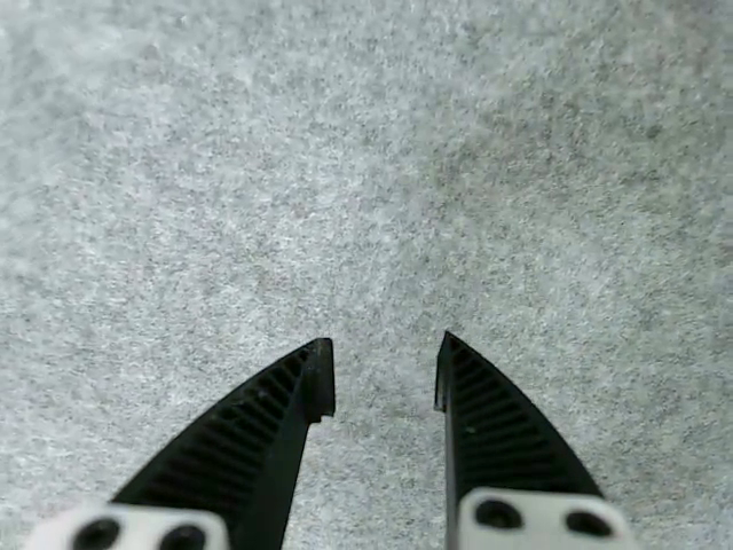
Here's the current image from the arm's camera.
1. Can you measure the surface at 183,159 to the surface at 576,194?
12.2 cm
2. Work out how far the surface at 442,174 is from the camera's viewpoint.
16.1 cm
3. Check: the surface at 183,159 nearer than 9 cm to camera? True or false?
false
